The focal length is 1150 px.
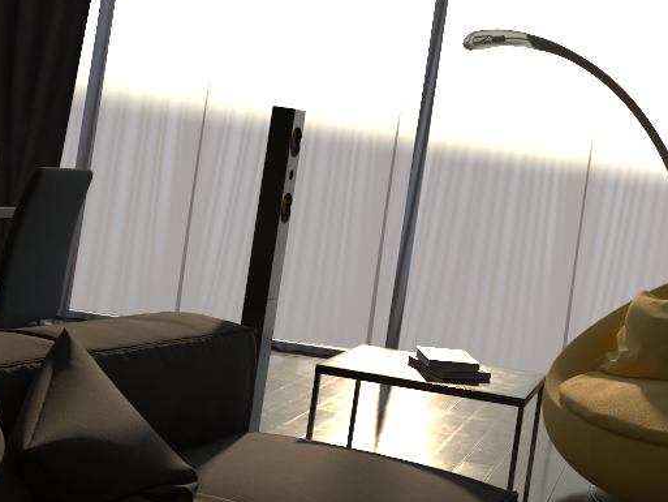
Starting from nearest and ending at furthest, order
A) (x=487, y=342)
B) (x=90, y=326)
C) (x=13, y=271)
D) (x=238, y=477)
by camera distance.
(x=238, y=477)
(x=90, y=326)
(x=13, y=271)
(x=487, y=342)

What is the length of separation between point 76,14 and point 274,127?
11.6 ft

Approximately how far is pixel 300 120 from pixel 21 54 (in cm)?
358

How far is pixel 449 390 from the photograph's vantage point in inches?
126

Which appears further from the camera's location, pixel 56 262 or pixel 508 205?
pixel 508 205

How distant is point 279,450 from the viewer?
285 centimetres

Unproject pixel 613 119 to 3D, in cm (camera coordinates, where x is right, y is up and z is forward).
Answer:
(155, 73, 626)

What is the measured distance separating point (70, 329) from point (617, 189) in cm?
405

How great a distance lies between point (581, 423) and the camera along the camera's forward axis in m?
4.14

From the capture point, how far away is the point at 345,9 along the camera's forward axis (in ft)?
21.4

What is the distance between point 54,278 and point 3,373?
6.69 feet

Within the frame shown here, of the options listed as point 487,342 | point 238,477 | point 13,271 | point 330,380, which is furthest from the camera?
point 487,342

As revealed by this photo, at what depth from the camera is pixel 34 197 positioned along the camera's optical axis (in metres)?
4.15

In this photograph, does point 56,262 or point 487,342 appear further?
point 487,342

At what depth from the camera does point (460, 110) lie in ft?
21.2

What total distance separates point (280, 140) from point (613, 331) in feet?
6.55

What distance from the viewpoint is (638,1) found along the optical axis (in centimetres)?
619

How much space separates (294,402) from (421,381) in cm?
225

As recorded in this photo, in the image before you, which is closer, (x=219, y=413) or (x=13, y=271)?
(x=219, y=413)

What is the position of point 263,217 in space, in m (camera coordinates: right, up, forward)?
(-0.21, 0.10, 3.56)

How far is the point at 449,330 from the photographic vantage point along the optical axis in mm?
6492

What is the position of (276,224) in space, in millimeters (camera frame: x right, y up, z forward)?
(-167, 80, 3552)

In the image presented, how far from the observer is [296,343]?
6684 millimetres
